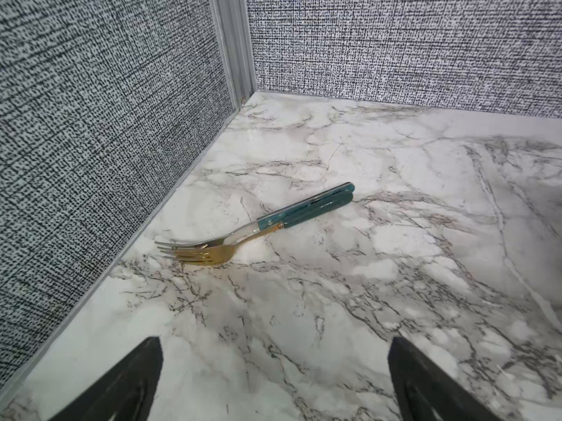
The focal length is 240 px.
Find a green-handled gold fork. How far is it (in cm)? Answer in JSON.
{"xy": [212, 252], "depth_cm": 21.3}
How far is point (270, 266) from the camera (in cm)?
21.5
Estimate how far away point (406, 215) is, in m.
0.233
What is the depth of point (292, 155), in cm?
30.7
